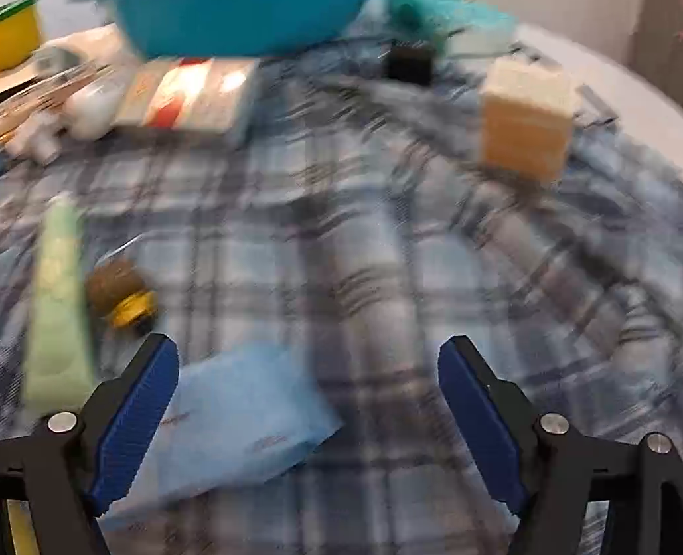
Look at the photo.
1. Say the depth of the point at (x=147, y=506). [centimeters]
Roughly 10.7 cm.
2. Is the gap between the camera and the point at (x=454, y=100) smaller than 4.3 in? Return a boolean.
False
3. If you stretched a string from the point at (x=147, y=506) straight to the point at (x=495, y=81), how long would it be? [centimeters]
Roughly 24.0 cm.
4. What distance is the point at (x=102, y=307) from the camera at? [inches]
Roughly 5.8 in.
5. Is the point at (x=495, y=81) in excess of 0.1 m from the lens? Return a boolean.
True
